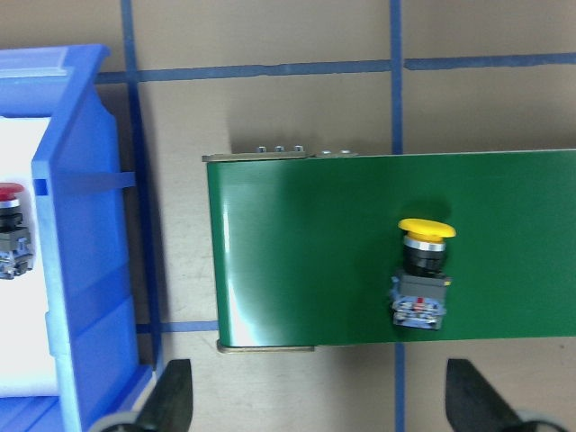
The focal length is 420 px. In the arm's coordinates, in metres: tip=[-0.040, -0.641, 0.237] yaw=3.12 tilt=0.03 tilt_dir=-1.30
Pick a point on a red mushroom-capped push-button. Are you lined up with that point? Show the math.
Red mushroom-capped push-button: pixel (9, 189)
Spot straight below the gripper: (309, 270)
Offset right in the image ≈ -0.245 m
Offset up in the image ≈ 0.069 m
Image right, in the arm's axes = (cos(yaw), sin(yaw)) = (cos(3.12), sin(3.12)) = (-1.000, 0.022)
Image up, in the arm's axes = (-sin(yaw), cos(yaw)) = (-0.022, -1.000)
Move = offset right × image right + offset up × image up = -0.245 × (-1.000, 0.022) + 0.069 × (-0.022, -1.000) = (0.243, -0.074) m
Target = tip + move = (-0.040, -0.641) + (0.243, -0.074) = (0.203, -0.715) m
Distance to move = √(0.243² + (-0.074)²) = 0.254 m
Lined up (within 0.02 m)? 0.254 ≥ 0.02, so no
